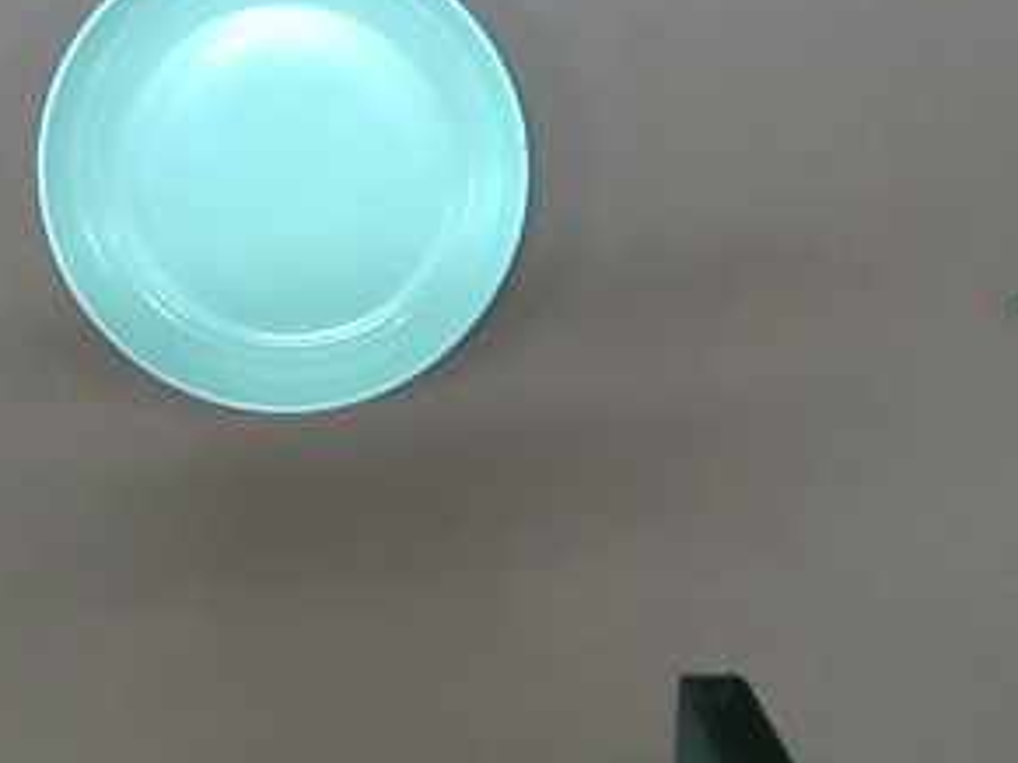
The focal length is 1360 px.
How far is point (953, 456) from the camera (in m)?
0.589
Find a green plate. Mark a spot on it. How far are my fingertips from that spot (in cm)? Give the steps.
Where the fingertips would meet: at (282, 706), depth ~ 16.4 cm
Green plate: at (281, 141), depth ~ 56.4 cm
Forward = object depth - fingertip depth = 56.4 - 16.4 = 40.0 cm
Right of the fingertips ~ -2.5 cm
Down from the fingertips ~ -8.4 cm
Distance = sqrt(forward**2 + right**2 + down**2) = sqrt(40.0**2 + (-2.5)**2 + (-8.4)**2) = 40.9 cm
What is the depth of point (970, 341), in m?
0.583
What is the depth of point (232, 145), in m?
0.565
